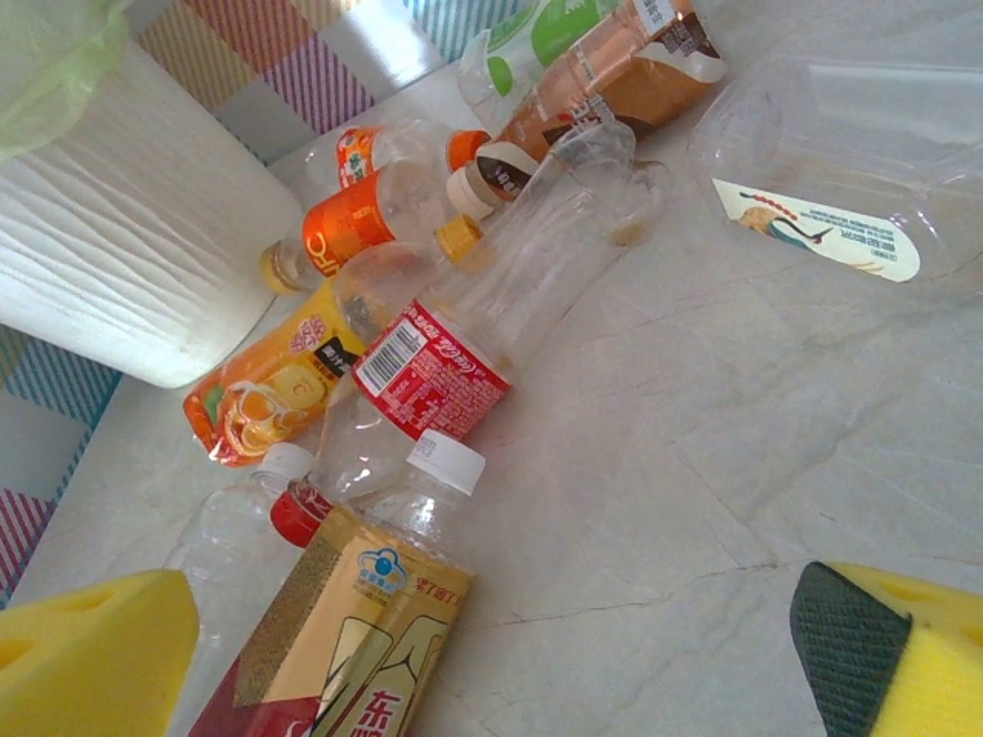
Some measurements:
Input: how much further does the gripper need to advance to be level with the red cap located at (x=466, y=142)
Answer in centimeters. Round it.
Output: 34 centimeters.
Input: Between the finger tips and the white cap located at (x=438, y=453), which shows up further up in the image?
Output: The white cap located at (x=438, y=453).
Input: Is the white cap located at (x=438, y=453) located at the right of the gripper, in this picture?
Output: No.
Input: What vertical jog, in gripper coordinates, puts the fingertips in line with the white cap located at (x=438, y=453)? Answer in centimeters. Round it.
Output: Down by 6 centimeters.
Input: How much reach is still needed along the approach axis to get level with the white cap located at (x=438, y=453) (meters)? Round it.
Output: 0.13 meters.
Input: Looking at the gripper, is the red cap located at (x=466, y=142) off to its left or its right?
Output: Left.
